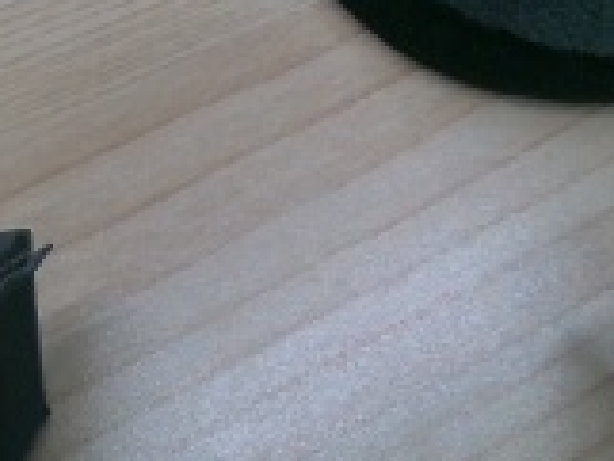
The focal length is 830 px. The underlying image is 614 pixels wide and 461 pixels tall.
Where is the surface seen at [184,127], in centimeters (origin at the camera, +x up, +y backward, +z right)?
(1.5, -12.4, -1.9)

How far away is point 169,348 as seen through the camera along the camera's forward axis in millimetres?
108

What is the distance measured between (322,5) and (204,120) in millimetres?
29

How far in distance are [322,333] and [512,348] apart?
0.025m

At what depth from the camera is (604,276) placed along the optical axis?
116mm

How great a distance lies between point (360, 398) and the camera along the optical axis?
0.106 m

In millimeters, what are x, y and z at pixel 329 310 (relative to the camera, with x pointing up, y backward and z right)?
(-11, -112, 3)

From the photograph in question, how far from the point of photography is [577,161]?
0.408ft

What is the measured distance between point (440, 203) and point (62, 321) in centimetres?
5.5

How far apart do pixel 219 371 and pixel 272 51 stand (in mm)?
53

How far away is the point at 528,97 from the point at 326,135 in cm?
3.2

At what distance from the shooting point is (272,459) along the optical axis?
0.102 meters

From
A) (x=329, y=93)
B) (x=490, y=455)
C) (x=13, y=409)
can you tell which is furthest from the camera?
(x=329, y=93)

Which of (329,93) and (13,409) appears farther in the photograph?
(329,93)

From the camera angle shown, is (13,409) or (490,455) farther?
(490,455)

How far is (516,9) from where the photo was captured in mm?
131

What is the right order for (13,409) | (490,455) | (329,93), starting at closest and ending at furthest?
1. (13,409)
2. (490,455)
3. (329,93)

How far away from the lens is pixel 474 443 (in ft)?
0.344

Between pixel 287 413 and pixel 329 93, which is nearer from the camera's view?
pixel 287 413

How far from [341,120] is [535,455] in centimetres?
5.4

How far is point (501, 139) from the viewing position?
126mm

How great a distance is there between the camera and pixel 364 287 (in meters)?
0.114

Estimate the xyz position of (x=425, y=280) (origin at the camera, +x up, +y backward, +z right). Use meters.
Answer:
(-0.007, -0.114, 0.016)
